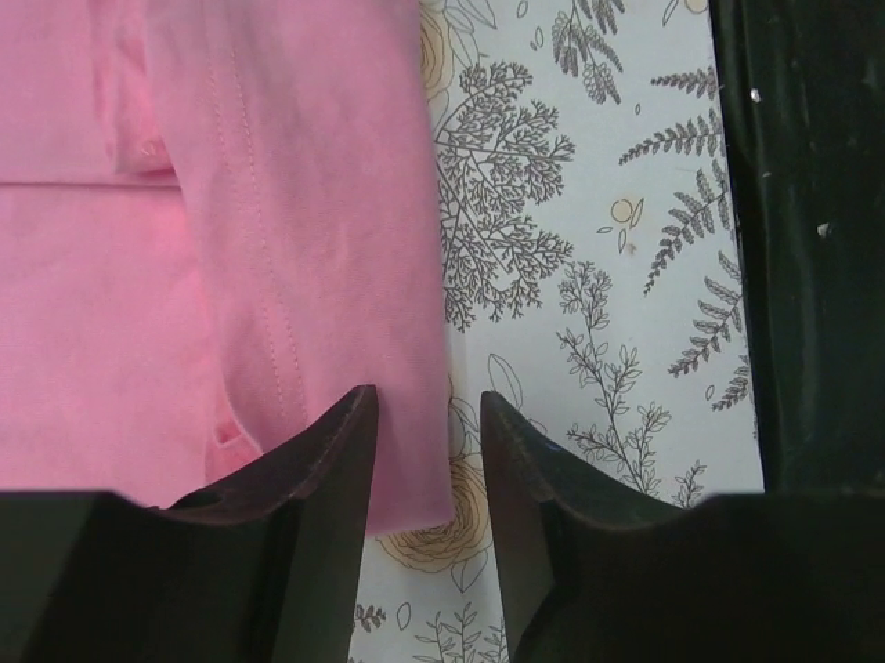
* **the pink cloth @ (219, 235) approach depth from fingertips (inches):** 1.2
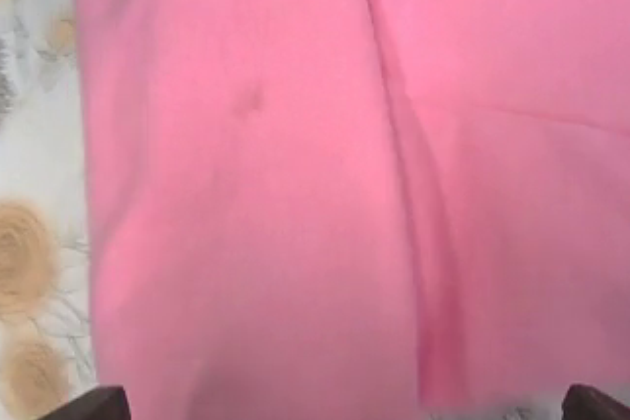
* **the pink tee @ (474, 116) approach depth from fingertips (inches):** 3.3
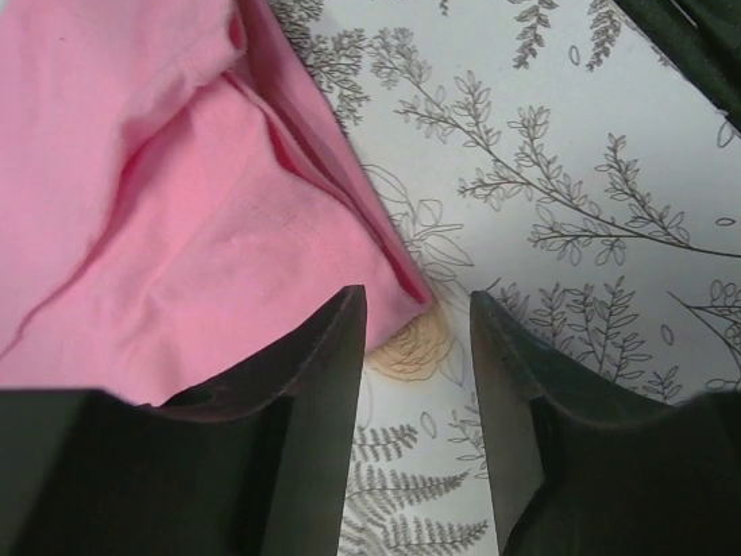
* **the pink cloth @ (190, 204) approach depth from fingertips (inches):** 2.3
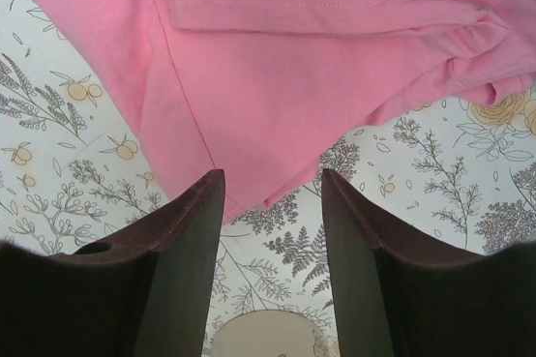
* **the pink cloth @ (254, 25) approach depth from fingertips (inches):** 3.5
